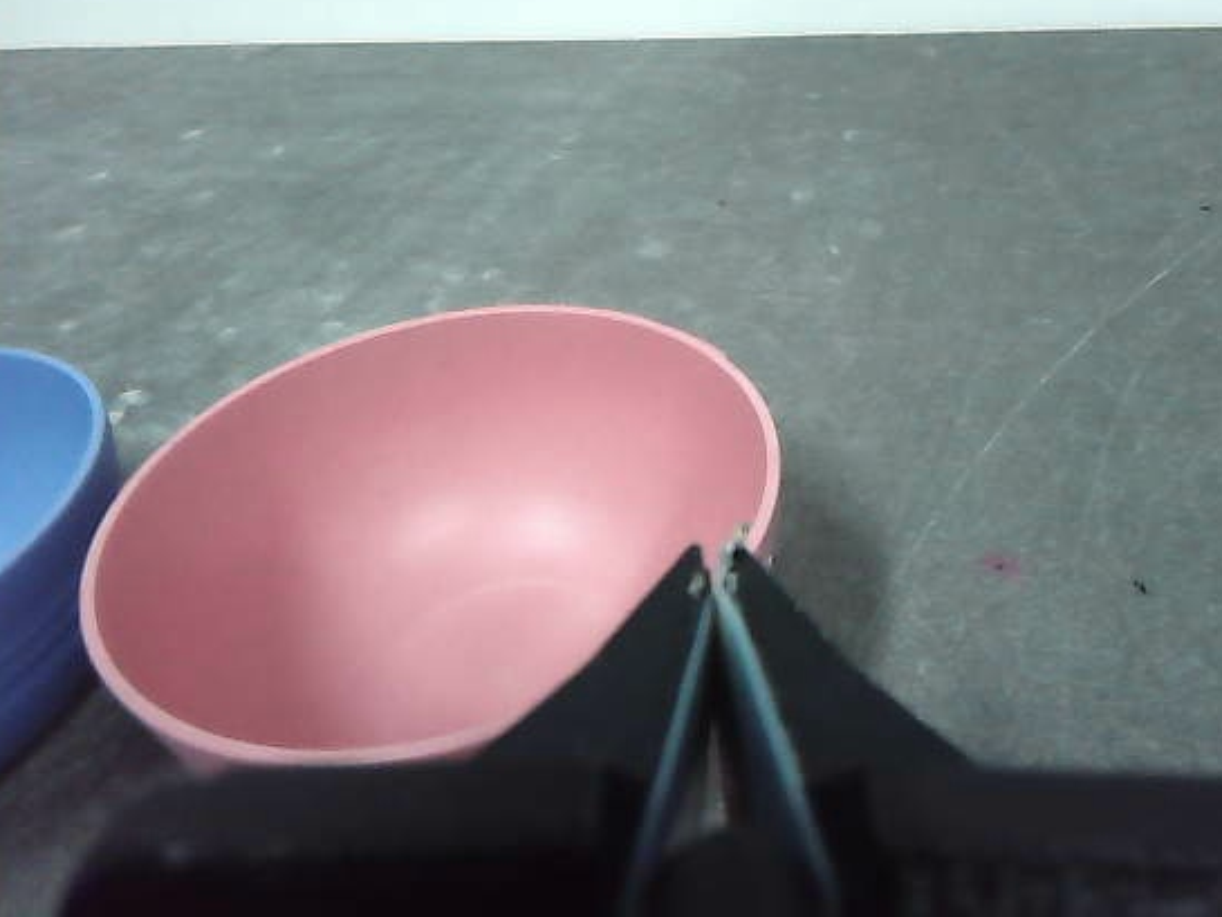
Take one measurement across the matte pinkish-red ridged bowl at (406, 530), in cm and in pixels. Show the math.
Physical size ≈ 14.7 cm
Edge pixels: (141, 718), (694, 336)
Size in pixels = √((694 − 141)² + (718 − 336)²) = 672 px
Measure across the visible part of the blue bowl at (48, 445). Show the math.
Physical size ≈ 9.5 cm
Edge pixels: (50, 359), (50, 716)
Size in pixels = 716 − 359 = 357 px
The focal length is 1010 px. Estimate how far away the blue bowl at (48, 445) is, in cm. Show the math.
Depth = focal length × physical size ÷ size in pixels = 1010 × 9.5 ÷ 357 = 26.9 cm
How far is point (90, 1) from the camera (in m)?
0.833
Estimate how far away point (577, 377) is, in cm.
28.9
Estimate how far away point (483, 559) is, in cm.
29.4
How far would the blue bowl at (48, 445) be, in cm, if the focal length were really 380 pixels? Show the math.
Depth = focal length × physical size ÷ size in pixels = 380 × 9.5 ÷ 357 = 10.1 cm
